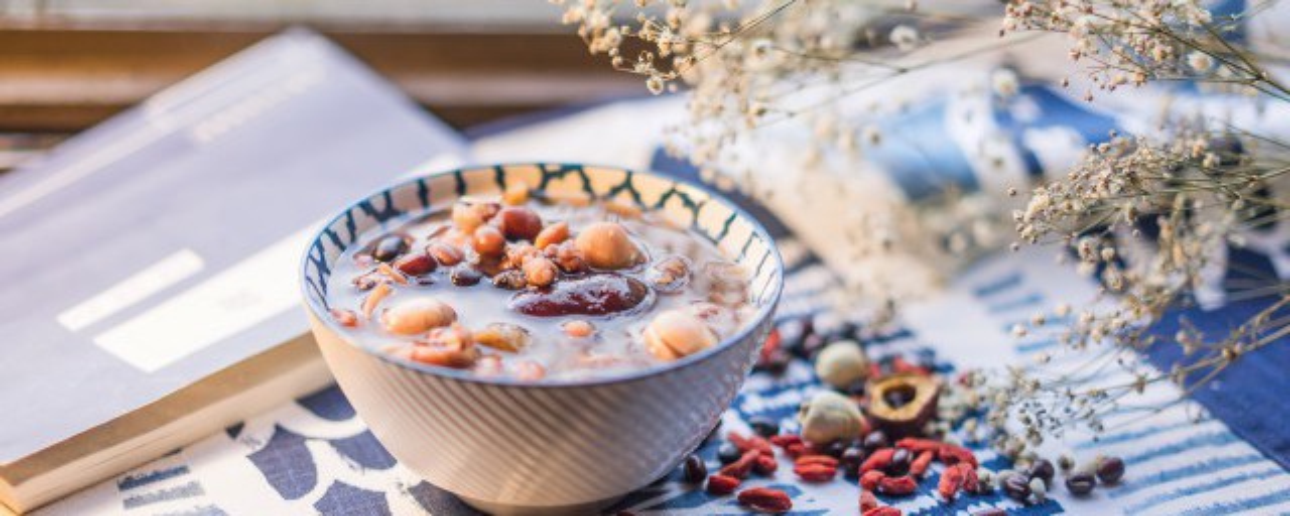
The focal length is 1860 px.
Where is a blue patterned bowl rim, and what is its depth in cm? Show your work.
Position in the image: (555, 383)
Opposite edges: (301, 283), (781, 287)
Apparent span = √((781 − 301)² + (287 − 283)²) = 480 px
Real span ≈ 11.1 cm
Distance = focal length × real span ÷ apparent span = 1860 × 11.1 ÷ 480 = 43.0 cm
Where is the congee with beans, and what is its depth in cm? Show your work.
Position in the image: (537, 287)
Opposite edges: (331, 287), (746, 291)
Apparent span = √((746 − 331)² + (291 − 287)²) = 415 px
Real span ≈ 10.0 cm
Distance = focal length × real span ÷ apparent span = 1860 × 10.0 ÷ 415 = 44.8 cm
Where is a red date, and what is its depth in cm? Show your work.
Position in the image: (583, 297)
Opposite edges: (510, 305), (648, 291)
Apparent span = √((648 − 510)² + (305 − 291)²) = 139 px
Real span ≈ 3.3 cm
Distance = focal length × real span ÷ apparent span = 1860 × 3.3 ÷ 139 = 44.2 cm
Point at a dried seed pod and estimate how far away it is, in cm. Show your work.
Position in the image: (904, 402)
Opposite edges: (869, 414), (940, 390)
Apparent span = √((940 − 869)² + (414 − 390)²) = 75 px
Real span ≈ 2.0 cm
Distance = focal length × real span ÷ apparent span = 1860 × 2.0 ÷ 75 = 49.6 cm
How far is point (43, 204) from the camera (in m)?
0.539
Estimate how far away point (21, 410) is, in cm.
46.1
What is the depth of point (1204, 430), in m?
0.498
